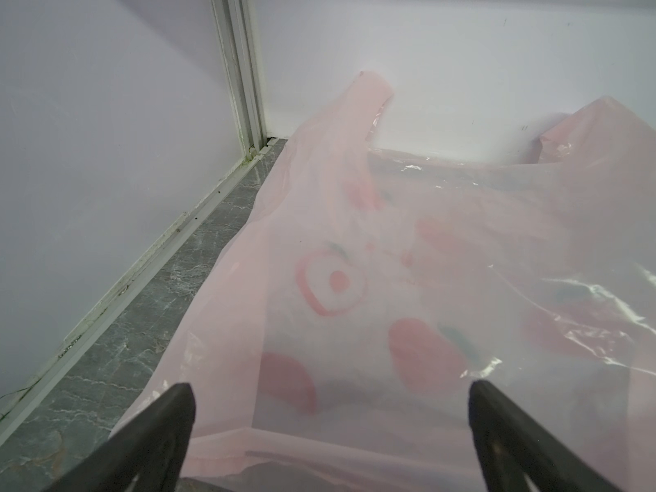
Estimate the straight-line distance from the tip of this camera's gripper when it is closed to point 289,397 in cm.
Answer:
9.7

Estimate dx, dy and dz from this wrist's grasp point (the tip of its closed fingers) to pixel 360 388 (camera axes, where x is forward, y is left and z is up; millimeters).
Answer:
(87, -23, -39)

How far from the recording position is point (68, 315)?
24.9 centimetres

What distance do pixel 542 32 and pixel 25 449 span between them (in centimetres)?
55.0

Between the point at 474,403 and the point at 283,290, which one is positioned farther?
the point at 283,290

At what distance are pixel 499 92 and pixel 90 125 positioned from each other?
1.457 feet

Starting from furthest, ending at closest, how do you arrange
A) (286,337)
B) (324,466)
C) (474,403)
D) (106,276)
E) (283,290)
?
(106,276)
(283,290)
(286,337)
(324,466)
(474,403)

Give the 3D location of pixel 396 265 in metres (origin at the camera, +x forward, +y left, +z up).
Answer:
(0.255, -0.063, -0.017)

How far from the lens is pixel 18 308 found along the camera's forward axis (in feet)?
0.702

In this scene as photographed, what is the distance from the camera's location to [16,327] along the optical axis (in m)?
0.215

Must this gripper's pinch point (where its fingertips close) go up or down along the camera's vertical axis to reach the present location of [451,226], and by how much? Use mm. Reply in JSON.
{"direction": "up", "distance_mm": 68}

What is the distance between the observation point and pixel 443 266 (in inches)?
9.98

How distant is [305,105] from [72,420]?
41.2 centimetres

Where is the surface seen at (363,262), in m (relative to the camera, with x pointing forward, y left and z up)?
(0.259, -0.033, -0.014)

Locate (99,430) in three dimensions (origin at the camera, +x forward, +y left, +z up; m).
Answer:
(0.167, 0.139, -0.105)

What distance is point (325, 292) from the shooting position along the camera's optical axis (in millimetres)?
235

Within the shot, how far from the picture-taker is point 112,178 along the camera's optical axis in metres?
0.264

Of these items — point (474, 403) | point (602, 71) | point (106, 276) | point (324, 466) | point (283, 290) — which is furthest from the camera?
point (602, 71)

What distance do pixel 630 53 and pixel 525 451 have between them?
0.430m

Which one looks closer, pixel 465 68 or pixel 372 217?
pixel 372 217

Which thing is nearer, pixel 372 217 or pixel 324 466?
pixel 324 466

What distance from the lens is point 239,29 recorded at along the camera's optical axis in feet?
1.180

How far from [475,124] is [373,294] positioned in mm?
287

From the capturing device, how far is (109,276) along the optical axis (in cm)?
27.9

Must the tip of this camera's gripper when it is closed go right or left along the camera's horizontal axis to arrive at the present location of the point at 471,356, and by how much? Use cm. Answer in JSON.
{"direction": "right", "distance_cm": 10.2}

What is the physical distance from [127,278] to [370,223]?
0.875 feet

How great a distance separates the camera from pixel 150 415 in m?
0.071
